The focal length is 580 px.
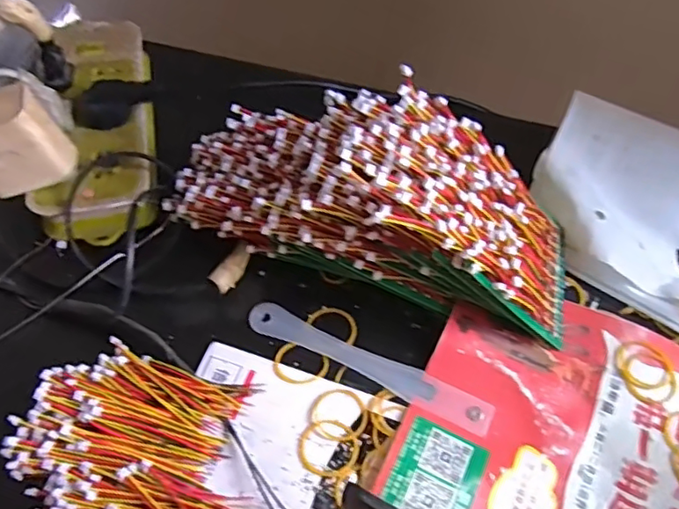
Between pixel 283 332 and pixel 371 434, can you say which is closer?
pixel 371 434

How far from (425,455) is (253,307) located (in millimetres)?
136

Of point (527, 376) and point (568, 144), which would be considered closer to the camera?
point (527, 376)

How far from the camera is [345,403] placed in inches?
13.10

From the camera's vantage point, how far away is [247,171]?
1.167ft

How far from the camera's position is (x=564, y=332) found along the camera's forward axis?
0.36 meters

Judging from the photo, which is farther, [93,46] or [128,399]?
[93,46]

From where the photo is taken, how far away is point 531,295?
0.34m

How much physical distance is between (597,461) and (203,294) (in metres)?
0.25

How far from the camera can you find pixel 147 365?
336 millimetres

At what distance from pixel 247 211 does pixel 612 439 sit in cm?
24.5

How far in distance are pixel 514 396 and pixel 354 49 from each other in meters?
0.73

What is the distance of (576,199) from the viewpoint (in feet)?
1.30

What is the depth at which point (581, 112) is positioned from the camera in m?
0.46

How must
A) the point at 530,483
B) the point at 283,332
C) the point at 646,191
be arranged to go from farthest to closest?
the point at 646,191, the point at 283,332, the point at 530,483

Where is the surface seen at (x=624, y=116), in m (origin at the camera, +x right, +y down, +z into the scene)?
(0.230, -0.111, 0.467)

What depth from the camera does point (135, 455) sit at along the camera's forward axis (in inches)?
12.07

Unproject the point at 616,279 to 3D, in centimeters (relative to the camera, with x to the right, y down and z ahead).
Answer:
(18.2, 1.7, 38.0)

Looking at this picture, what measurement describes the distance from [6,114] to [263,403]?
0.22 meters

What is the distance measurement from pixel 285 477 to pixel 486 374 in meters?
0.13

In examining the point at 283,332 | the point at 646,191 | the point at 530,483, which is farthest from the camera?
the point at 646,191

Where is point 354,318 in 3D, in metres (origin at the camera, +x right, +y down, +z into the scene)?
(0.009, 0.040, 0.367)

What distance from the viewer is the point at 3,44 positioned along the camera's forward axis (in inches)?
17.01
